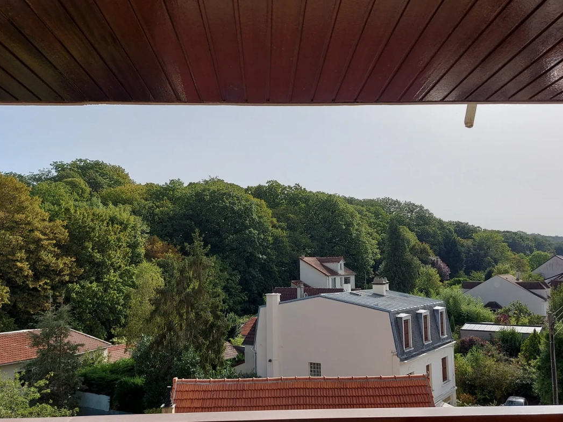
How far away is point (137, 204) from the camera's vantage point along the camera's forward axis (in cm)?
2850

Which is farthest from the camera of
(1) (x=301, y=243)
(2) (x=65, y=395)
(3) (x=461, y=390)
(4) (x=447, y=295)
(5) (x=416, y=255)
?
(5) (x=416, y=255)

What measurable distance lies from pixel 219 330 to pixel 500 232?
60.0 metres

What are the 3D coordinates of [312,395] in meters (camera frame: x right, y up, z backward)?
(0.49, -2.93, -6.95)

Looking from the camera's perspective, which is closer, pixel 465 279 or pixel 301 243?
pixel 301 243

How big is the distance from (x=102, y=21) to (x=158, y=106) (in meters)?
0.75

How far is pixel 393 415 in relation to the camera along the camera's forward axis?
1.00 m

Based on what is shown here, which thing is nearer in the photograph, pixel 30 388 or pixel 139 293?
pixel 30 388

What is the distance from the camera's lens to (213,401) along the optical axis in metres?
6.82

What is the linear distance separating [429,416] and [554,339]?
14337 millimetres

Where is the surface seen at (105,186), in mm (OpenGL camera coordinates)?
(-13152, 1806, -32903)

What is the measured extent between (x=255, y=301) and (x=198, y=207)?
23.1 feet

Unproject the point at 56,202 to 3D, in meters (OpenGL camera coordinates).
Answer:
(-11.97, 0.45, -23.39)

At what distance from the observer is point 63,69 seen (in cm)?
151

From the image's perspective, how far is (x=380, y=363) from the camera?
12.1m

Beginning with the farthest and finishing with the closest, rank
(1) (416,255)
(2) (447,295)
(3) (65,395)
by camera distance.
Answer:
(1) (416,255)
(2) (447,295)
(3) (65,395)

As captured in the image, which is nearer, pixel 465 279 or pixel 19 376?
pixel 19 376

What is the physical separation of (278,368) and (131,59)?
13316mm

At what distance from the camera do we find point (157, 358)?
12931 millimetres

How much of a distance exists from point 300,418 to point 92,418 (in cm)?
50

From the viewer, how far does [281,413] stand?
1031mm

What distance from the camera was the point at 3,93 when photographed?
1691 mm

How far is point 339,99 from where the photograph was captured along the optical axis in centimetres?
183
